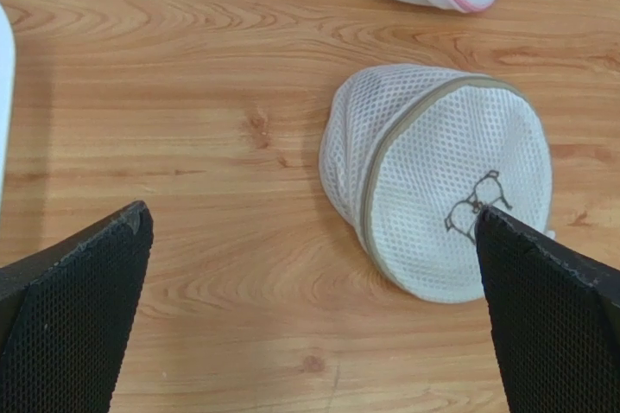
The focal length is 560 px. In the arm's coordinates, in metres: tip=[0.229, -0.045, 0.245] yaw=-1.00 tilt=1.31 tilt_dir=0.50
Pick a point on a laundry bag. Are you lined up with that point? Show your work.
Laundry bag: pixel (435, 177)
Where the gripper would land if it went straight down: (212, 319)
Gap right in the image ≈ 0.139 m
Gap up in the image ≈ 0.094 m
Image right, in the arm's axes = (cos(yaw), sin(yaw)) = (cos(-1.00), sin(-1.00)) = (0.540, -0.841)
Image up, in the arm's axes = (-sin(yaw), cos(yaw)) = (0.841, 0.540)
Move = gap right × image right + gap up × image up = 0.139 × (0.540, -0.841) + 0.094 × (0.841, 0.540) = (0.154, -0.066) m
New position = tip + move = (0.229, -0.045) + (0.154, -0.066) = (0.383, -0.111) m
Length of the move = √(0.154² + (-0.066)²) = 0.168 m
Lined up (within 0.02 m)? 0.168 ≥ 0.02, so no
